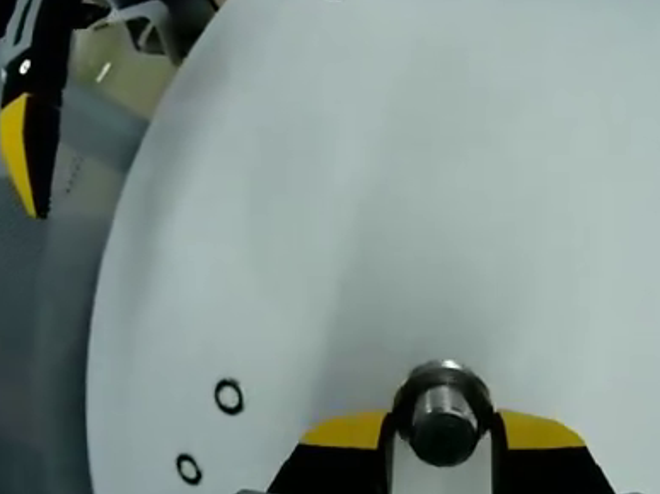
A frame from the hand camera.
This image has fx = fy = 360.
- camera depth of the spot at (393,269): 0.163 metres
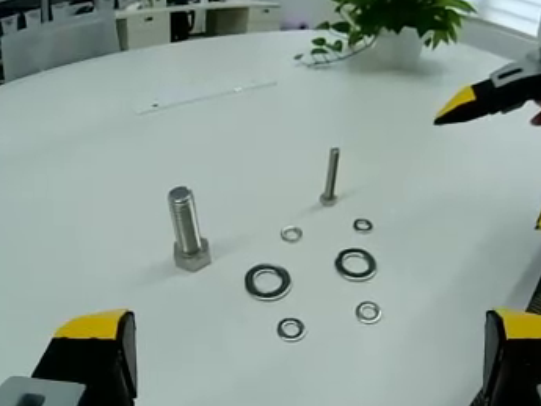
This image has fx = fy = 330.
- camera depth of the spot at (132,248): 0.278 metres
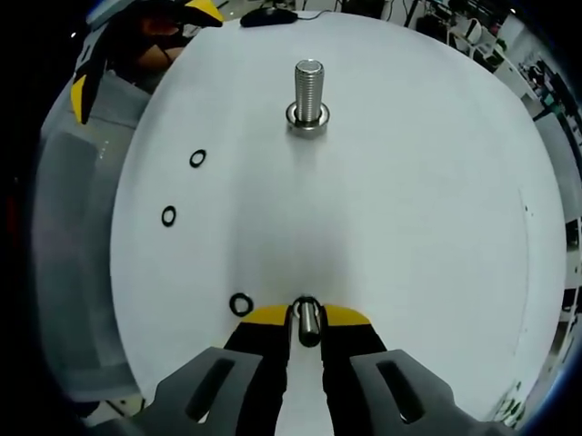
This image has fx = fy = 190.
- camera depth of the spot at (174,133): 0.161 metres
